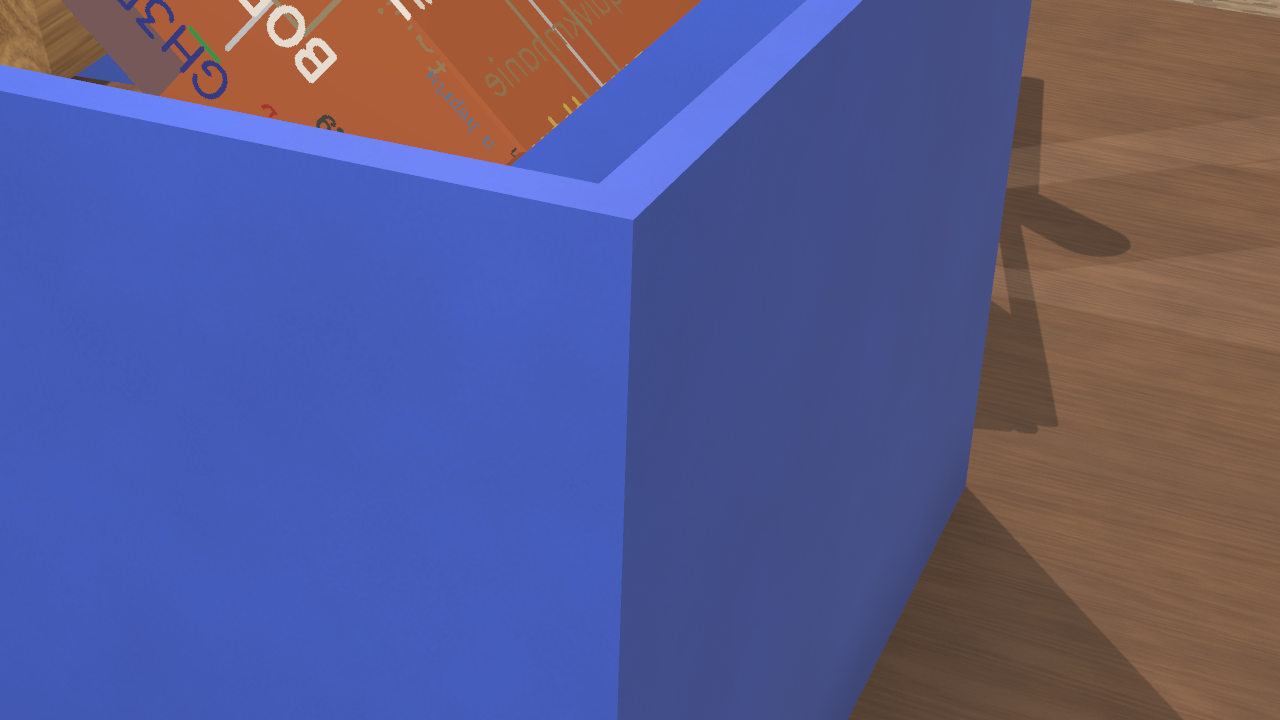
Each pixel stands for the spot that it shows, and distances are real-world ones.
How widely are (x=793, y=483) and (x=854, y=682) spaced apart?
0.133 metres

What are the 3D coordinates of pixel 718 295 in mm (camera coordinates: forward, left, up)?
(320, -13, 11)

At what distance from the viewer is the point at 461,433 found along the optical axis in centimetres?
30.4

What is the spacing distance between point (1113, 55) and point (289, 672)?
765 millimetres

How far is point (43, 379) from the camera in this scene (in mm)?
337

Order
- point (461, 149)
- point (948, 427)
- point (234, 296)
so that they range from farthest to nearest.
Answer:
point (948, 427) → point (461, 149) → point (234, 296)

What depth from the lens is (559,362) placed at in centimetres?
29.0

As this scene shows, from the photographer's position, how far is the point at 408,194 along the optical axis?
0.287 m

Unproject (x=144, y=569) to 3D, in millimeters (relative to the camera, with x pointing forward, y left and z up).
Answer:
(349, 92, -39)

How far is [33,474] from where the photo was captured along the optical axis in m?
0.349

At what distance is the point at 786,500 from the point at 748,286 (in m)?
0.075

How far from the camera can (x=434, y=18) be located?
14.14 inches

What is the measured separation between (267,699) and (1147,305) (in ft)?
1.593

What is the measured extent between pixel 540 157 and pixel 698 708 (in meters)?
0.291

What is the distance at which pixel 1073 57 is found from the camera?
1000 mm

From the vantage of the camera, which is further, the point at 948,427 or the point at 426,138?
the point at 948,427

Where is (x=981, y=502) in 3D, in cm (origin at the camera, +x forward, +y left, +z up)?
(61.5, -11.2, -4.7)

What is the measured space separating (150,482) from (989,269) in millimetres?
312

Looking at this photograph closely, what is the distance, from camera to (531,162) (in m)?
0.623

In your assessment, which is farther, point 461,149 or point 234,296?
point 461,149

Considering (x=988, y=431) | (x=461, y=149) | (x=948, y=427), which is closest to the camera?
(x=461, y=149)

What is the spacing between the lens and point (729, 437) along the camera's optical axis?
0.346 meters
